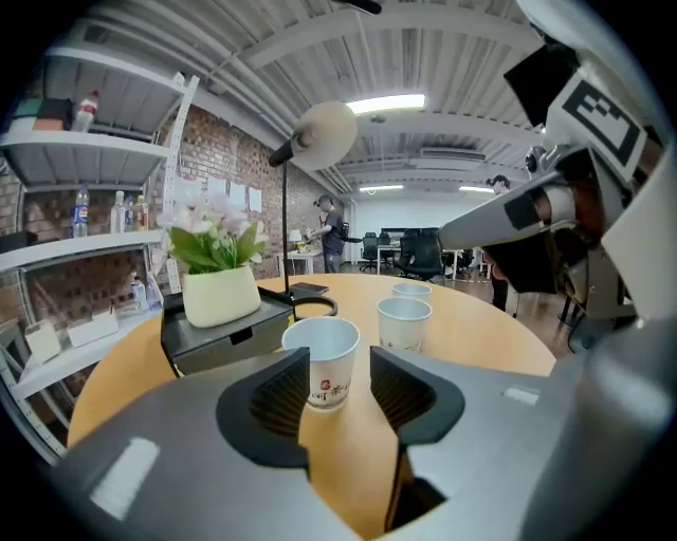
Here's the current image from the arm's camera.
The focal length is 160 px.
- Has the spot at column 374, row 166 got more than 800 cm of space between it and the camera? Answer in JSON.
- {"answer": false}
- Has the spot at column 248, row 331 got more than 44 cm of space between it and the camera? Answer in JSON.
- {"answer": false}
- Has the spot at column 275, row 260 got more than 130 cm of space between it and the camera? Answer in JSON.
- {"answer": true}
- Has the spot at column 395, row 232 got more than 800 cm of space between it and the camera? Answer in JSON.
- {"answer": false}
- Has the spot at column 285, row 224 got more than 24 cm of space between it and the camera? Answer in JSON.
- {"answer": true}
- Has the spot at column 235, row 135 got more than 70 cm of space between it and the camera? Answer in JSON.
- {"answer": true}
- From the camera, how far is the spot at column 469, row 171, in cm? Answer in JSON.
- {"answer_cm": 295}
- From the spot at column 374, row 166, how far is the spot at column 275, row 260, in cm? Answer in JSON.
- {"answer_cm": 319}
